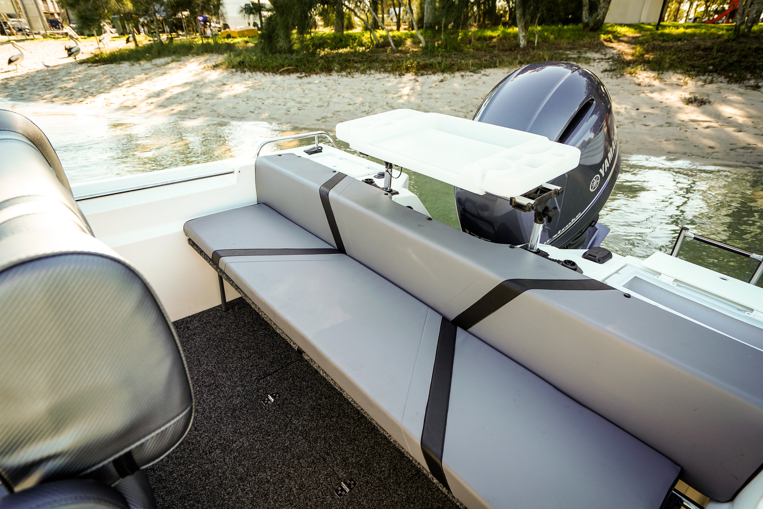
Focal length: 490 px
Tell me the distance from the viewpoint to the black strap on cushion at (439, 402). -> 1.113m
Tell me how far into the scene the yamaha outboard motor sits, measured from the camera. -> 1.543m
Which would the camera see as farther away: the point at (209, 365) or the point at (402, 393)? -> the point at (209, 365)
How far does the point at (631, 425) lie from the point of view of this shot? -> 1.046m
